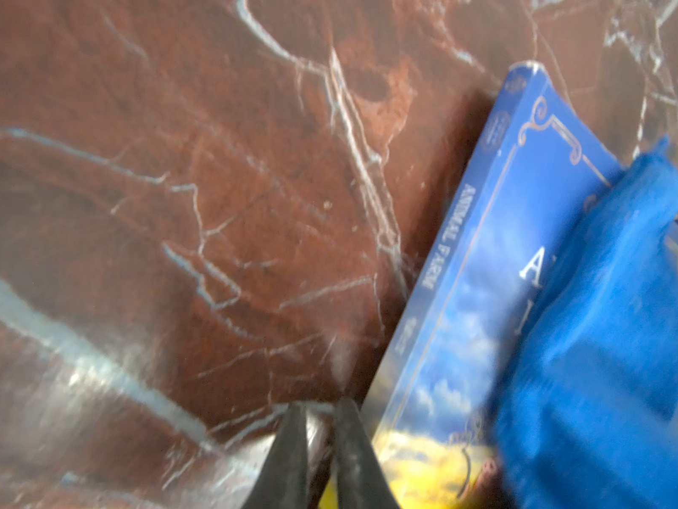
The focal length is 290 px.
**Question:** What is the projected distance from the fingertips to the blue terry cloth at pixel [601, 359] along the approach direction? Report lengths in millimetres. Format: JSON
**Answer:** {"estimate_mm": 29}

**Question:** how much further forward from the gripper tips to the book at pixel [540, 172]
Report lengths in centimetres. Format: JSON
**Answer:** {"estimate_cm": 4.4}

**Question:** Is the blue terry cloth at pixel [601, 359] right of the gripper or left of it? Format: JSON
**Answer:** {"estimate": "right"}

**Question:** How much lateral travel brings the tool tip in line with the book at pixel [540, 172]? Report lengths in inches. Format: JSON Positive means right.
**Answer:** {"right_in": 3.2}

